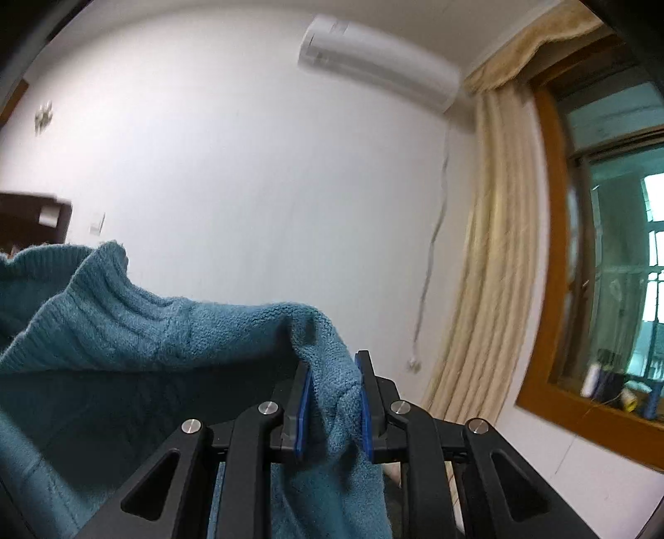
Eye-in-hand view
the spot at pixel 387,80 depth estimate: 917 mm
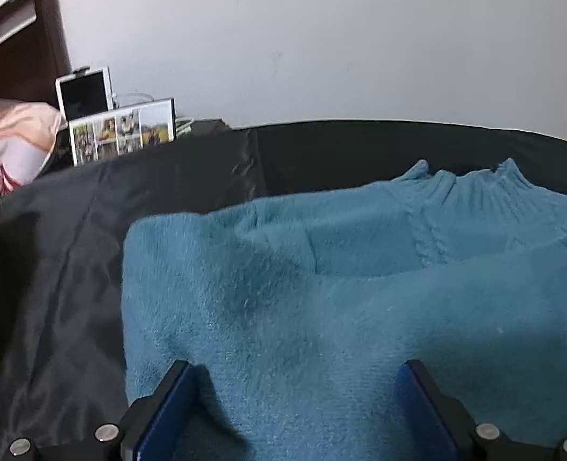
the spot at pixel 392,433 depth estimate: 92 mm
